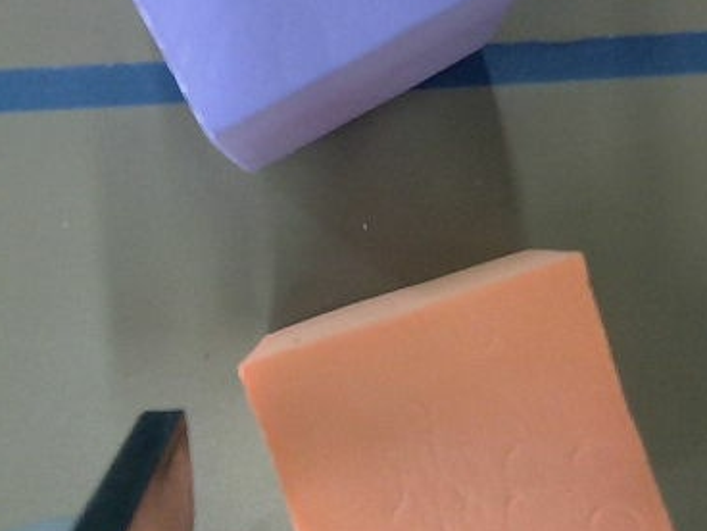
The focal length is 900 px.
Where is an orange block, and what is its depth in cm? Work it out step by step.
Location: (483, 524)
Endpoints: (296, 529), (632, 424)
Apparent size = √((632 - 296)² + (529 - 424)²) = 352 px
Actual size ≈ 5.7 cm
Depth = focal length × actual size / apparent size = 900 × 5.7 / 352 = 14.6 cm
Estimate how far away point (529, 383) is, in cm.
14.6
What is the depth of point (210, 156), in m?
0.205
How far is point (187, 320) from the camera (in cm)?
20.3
